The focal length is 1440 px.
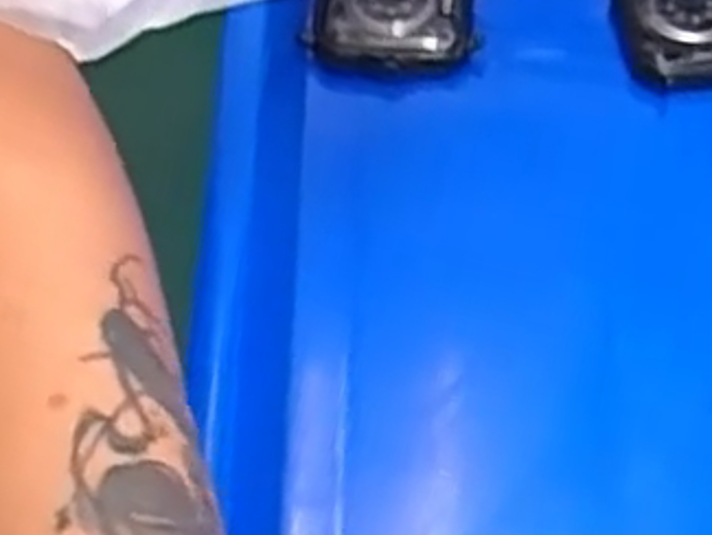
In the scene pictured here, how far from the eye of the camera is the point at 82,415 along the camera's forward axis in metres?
0.211

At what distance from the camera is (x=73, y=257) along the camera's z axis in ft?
0.798

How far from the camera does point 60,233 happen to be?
247mm

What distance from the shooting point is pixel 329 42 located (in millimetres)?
390

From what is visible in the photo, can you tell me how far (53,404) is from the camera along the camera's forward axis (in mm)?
213

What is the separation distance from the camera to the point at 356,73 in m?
0.396

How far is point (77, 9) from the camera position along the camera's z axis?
0.242 metres
